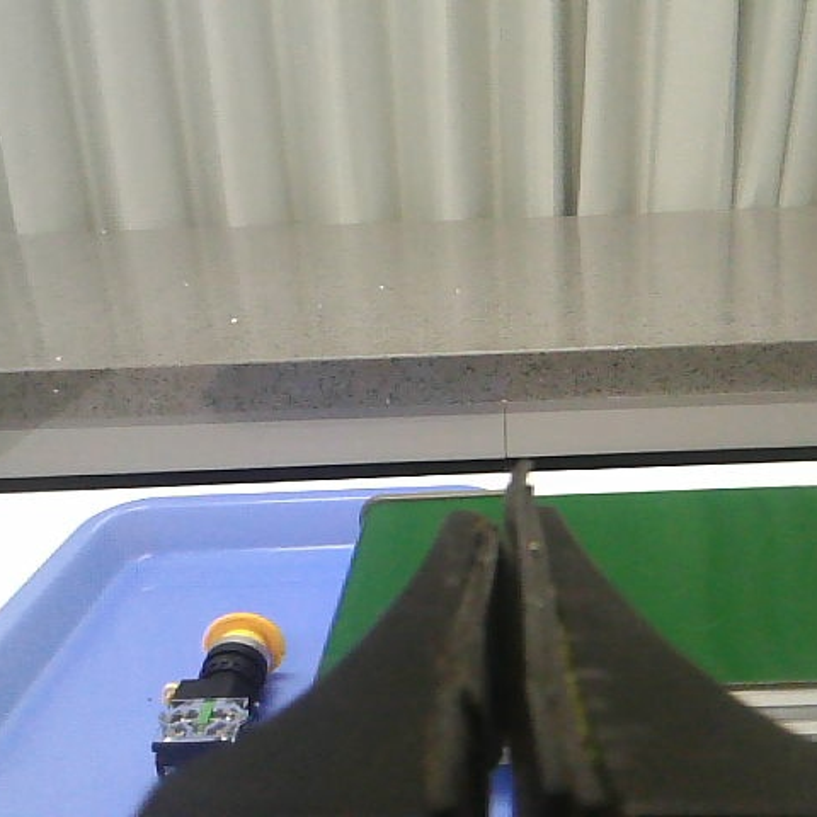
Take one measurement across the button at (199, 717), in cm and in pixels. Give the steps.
True span ≈ 8.2 cm
Opposite edges: (158, 776), (269, 621)
Span in the image = √((269 − 158)² + (776 − 621)²) = 191 px
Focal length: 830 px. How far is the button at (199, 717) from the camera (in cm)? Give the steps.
Distance = focal length × true span ÷ span in the image = 830 × 8.2 ÷ 191 = 35.6 cm
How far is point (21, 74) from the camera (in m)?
1.11
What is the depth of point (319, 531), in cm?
52.9
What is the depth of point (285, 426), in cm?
61.8
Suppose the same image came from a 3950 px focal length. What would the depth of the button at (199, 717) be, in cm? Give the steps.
Distance = focal length × true span ÷ span in the image = 3950 × 8.2 ÷ 191 = 169.6 cm
